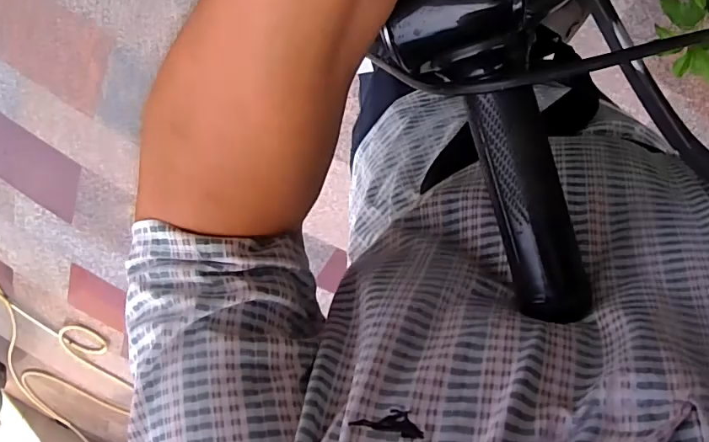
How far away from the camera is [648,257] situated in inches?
9.53

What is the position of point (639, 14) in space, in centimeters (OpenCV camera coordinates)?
(78.0, -56.2, 119.4)

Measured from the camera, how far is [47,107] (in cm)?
152.9

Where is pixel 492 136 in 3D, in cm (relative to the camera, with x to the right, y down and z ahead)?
(6.1, -3.7, 22.1)

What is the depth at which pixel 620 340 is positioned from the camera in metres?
0.191

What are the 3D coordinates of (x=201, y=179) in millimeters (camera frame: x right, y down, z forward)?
(-65, -15, 214)

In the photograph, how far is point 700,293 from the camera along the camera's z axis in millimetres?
210

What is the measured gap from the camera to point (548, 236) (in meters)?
0.226

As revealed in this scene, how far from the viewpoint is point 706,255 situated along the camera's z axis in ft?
0.741

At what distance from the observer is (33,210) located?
1.813m

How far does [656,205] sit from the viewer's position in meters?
0.266

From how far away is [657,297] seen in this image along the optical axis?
21.6cm

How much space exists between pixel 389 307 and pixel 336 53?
0.373ft

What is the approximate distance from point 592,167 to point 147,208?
0.256m
